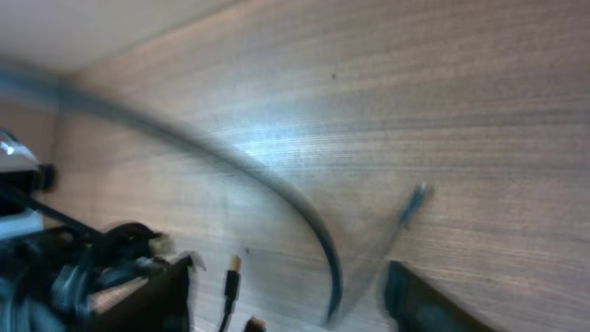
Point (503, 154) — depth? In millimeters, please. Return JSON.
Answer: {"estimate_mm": 276}
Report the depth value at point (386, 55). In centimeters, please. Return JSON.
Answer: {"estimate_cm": 34.6}
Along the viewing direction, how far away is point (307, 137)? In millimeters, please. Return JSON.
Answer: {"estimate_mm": 389}
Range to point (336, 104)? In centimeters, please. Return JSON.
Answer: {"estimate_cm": 37.3}
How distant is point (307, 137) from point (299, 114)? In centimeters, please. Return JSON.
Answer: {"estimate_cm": 3.5}
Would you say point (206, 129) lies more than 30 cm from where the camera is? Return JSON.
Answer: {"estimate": true}
